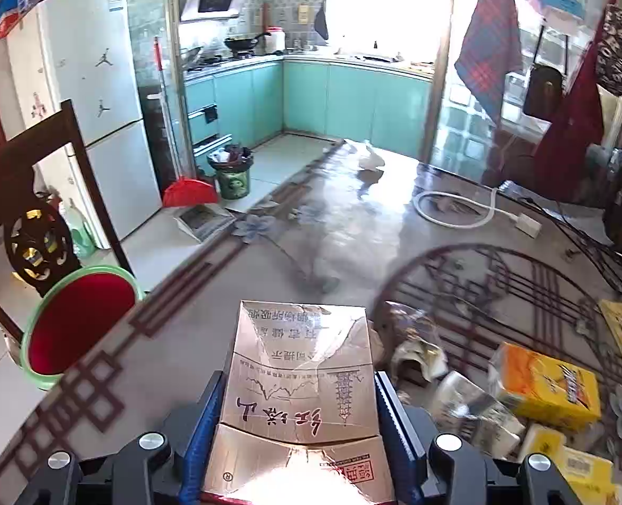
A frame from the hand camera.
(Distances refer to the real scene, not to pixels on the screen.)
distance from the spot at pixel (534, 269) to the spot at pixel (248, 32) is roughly 3.290 metres
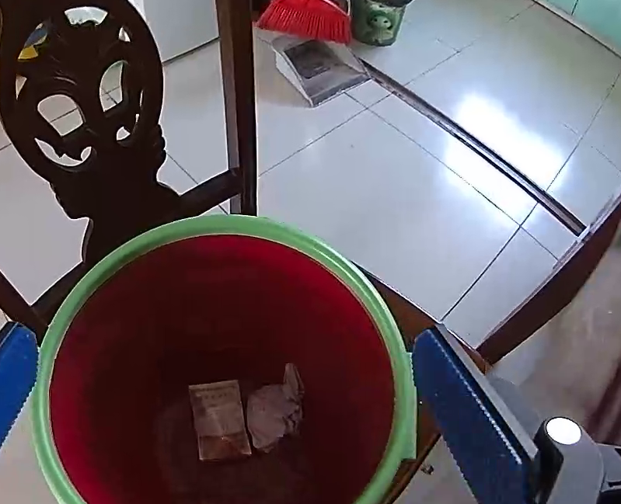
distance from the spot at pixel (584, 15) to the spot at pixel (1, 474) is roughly 2.927 metres
